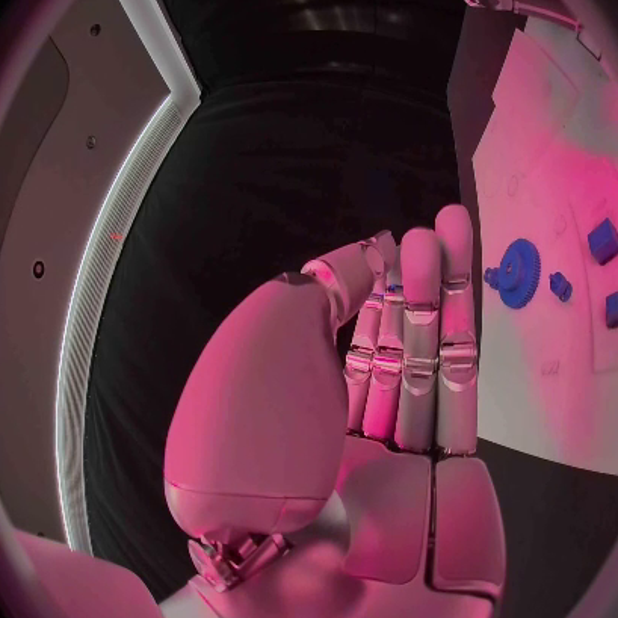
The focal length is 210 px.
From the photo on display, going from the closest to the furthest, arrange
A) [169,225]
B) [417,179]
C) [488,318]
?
[488,318] < [417,179] < [169,225]

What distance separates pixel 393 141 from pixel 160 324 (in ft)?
4.11

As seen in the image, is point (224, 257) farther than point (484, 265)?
Yes

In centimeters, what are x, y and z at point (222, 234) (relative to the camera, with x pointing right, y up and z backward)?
(-37.4, 25.7, -82.6)

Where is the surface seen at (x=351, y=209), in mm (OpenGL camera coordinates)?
(157, 303, -728)

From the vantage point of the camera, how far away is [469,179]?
274 mm

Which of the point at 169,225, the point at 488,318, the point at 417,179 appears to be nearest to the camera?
the point at 488,318

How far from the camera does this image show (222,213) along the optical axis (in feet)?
2.81

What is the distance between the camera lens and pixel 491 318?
7.81 inches

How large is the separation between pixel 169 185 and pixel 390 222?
4.260 feet

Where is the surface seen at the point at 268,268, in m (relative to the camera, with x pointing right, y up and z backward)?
(-0.150, 0.121, -0.741)

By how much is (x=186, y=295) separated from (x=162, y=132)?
1.27 metres

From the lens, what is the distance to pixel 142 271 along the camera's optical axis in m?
0.92

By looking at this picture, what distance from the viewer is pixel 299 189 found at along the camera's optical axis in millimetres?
794

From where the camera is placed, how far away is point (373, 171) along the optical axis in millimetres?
747

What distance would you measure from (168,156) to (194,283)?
3.530 ft

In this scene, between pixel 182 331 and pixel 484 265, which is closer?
pixel 484 265

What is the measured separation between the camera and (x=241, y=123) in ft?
3.37

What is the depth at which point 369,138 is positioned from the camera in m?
0.79

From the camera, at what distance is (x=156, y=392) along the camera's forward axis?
738mm

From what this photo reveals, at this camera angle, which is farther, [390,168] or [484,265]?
[390,168]

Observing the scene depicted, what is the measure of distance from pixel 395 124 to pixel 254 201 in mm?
736

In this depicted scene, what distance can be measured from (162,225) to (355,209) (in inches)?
40.75
